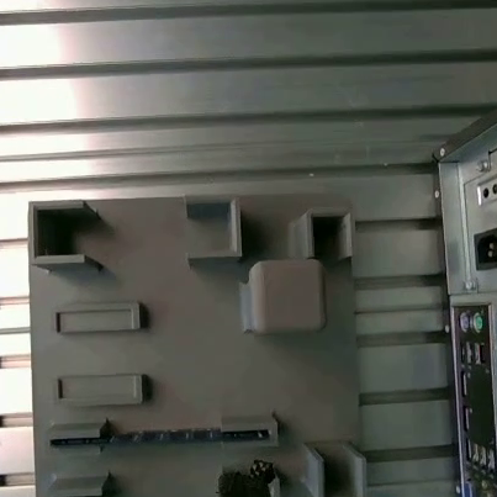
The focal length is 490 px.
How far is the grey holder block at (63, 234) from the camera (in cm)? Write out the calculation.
True size ~ 4.1 cm
Endpoints: (63, 201), (64, 269)
Apparent size = sqrt((64 - 63)**2 + (269 - 201)**2) = 68 px
Depth = focal length * true size / apparent size = 490 * 4.1 / 68 = 29.5 cm
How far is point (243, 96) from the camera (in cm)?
33.9
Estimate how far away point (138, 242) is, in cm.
32.9
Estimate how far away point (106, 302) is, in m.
0.317
